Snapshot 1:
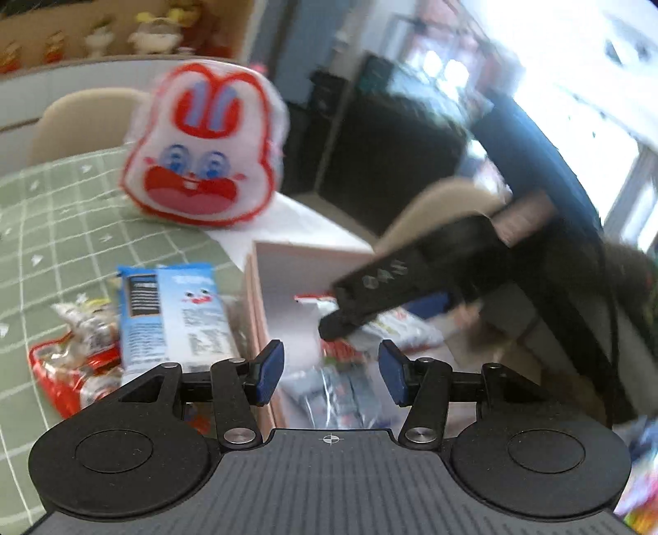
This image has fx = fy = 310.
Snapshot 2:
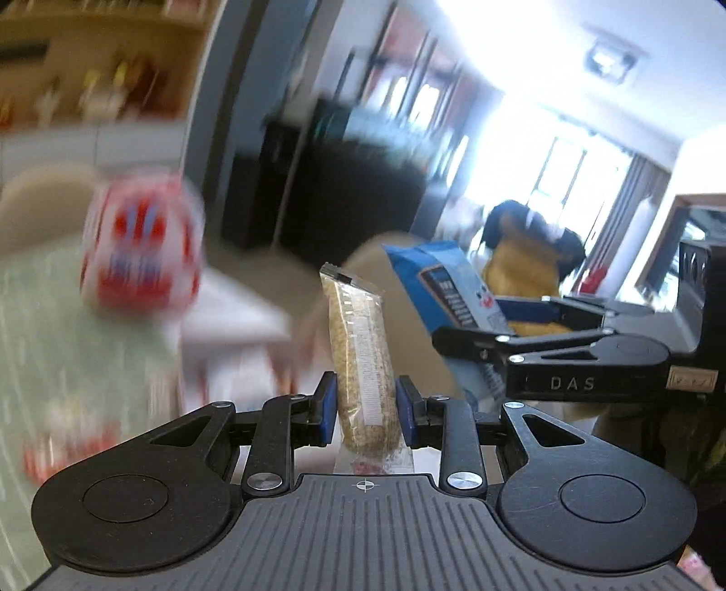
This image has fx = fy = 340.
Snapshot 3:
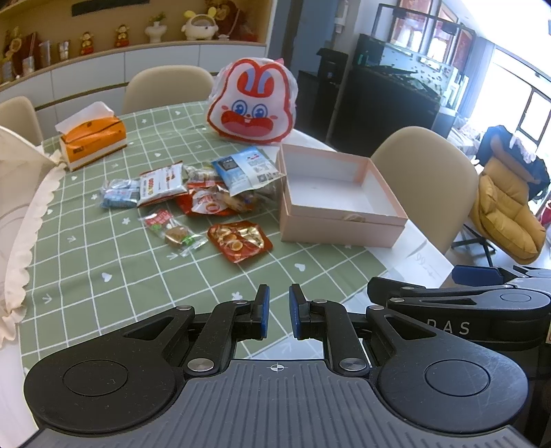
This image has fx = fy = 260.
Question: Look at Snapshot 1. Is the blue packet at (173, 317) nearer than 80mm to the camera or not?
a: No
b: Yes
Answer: a

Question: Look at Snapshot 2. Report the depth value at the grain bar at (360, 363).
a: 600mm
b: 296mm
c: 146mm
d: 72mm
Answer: c

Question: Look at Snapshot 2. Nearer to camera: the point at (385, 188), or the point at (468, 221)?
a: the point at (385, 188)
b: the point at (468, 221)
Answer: a

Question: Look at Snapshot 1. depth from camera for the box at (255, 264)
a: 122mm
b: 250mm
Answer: b

